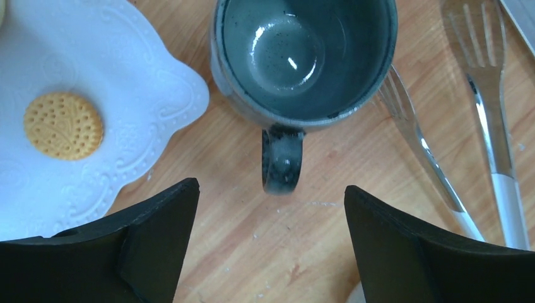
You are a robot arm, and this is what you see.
Q: Looking at the front of a transparency of this image, is the round yellow biscuit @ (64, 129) on the left or right of the grey mug? Return JSON.
A: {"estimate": "left"}
Q: If a vertical crop line were drawn between the grey mug and the round yellow biscuit, which side, left or right, should you keep to retain the round yellow biscuit? Return JSON.
A: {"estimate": "left"}
Q: Trimming the picture strip by strip from its bottom, does the grey mug survive longer than the round yellow biscuit? Return JSON.
A: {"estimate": "yes"}
Q: Sliding a ruler held flat across the picture from its top edge downward, which of the grey mug or the round yellow biscuit does the ruler reach first? Return JSON.
A: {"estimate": "the grey mug"}
